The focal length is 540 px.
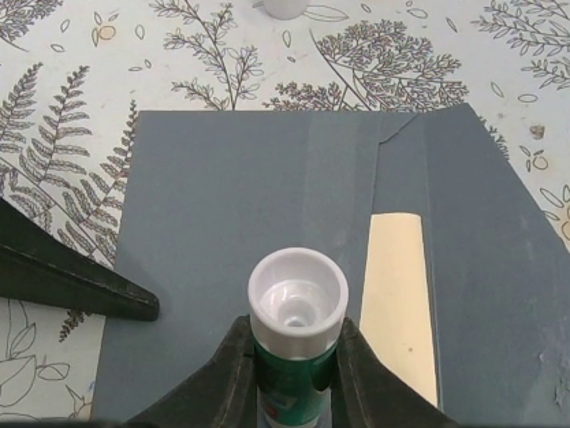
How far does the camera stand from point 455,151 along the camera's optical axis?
0.20m

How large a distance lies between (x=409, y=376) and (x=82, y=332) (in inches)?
4.25

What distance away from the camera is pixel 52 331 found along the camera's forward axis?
0.18m

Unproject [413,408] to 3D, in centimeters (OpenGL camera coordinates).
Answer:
(2.0, -3.1, -8.2)

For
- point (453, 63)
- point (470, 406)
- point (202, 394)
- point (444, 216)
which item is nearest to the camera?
point (202, 394)

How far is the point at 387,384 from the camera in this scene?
0.10 metres

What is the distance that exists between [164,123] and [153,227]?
0.146 feet

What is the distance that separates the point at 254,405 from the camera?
0.09 m

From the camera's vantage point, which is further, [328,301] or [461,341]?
[461,341]

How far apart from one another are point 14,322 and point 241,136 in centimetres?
10.4

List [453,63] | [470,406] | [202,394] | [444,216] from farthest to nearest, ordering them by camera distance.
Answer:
[453,63], [444,216], [470,406], [202,394]

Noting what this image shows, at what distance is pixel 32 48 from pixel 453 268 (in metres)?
0.19

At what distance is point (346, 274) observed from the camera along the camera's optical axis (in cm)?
18.1

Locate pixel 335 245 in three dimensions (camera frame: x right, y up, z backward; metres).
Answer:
(0.018, -0.011, -0.186)

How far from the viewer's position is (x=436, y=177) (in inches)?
7.73

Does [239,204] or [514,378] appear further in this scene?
[239,204]

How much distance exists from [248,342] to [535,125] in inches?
5.89

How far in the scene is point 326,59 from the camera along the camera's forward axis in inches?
8.85

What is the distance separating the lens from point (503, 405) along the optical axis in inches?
6.13

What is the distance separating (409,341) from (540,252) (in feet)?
0.19

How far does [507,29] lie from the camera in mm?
228

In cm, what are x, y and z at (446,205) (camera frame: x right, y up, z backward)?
(5.8, 0.3, -19.1)

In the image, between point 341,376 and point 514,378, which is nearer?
point 341,376
